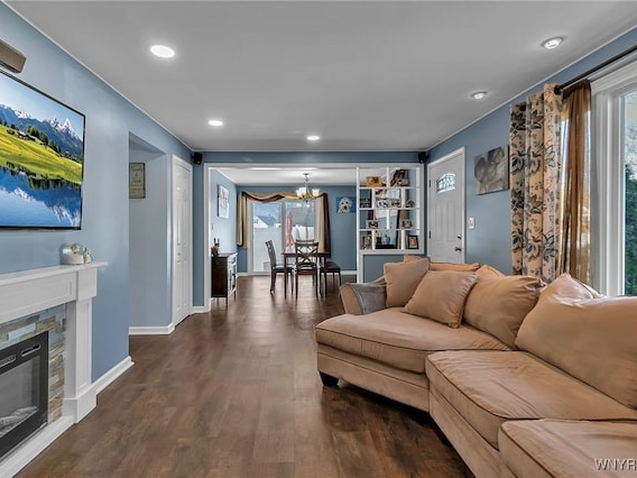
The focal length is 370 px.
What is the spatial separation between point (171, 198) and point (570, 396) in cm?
400

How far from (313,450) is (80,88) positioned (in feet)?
8.80

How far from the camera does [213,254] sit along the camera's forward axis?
224 inches

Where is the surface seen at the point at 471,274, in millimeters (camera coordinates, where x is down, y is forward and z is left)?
(253, 2718, -1095)

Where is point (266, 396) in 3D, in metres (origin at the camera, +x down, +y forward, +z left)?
(1.09, 2.56, 0.36)

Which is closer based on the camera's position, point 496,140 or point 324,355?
point 324,355

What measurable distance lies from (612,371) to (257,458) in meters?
1.64

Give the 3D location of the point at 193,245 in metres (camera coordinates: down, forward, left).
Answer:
(0.09, 5.13, 1.76)

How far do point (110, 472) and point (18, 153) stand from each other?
1628 millimetres

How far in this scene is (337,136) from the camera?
4.53 meters

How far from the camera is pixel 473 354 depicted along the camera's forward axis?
2.08 metres

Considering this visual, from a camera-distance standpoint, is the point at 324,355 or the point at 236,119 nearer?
the point at 324,355

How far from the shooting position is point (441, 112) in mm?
3738

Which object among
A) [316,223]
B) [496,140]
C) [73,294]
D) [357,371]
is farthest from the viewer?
[316,223]

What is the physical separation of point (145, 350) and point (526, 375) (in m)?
3.26

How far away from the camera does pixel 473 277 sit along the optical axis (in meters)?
2.68

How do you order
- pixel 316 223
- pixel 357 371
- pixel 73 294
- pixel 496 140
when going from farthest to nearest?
pixel 316 223 > pixel 496 140 > pixel 357 371 > pixel 73 294

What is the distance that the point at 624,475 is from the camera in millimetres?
1092

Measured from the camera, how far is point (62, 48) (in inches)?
88.0

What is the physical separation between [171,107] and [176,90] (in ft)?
1.49

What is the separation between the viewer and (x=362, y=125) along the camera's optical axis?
4067 mm

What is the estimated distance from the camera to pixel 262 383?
279cm

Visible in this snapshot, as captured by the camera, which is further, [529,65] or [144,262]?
[144,262]
